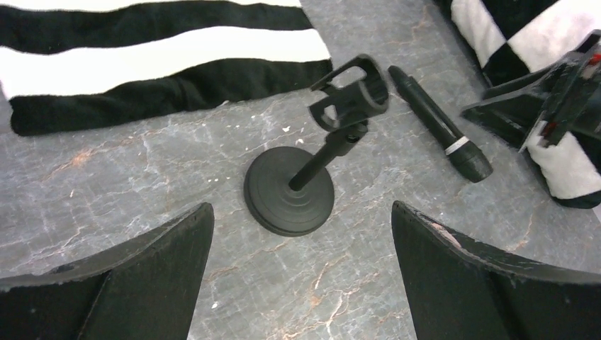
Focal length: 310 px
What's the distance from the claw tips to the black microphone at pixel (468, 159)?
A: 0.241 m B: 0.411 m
B
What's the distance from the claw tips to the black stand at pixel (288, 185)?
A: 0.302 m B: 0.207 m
B
